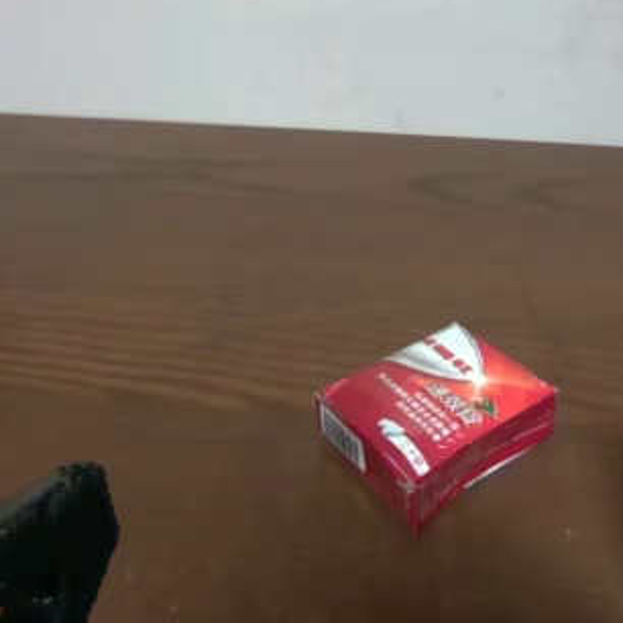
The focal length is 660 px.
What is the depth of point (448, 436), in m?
0.27
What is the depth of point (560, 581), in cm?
25.8
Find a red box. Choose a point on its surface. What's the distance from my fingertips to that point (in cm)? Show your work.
Where the fingertips would meet: pixel (405, 492), depth ≈ 9.5 cm
Red box: pixel (438, 424), depth ≈ 27.5 cm
Forward = object depth - fingertip depth = 27.5 - 9.5 = 18.0 cm
Right of the fingertips ≈ 1.2 cm
Down from the fingertips ≈ 3.5 cm
Distance = √(forward² + right² + down²) = √(18.0² + 1.2² + 3.5²) = 18.4 cm
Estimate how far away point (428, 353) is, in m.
0.32
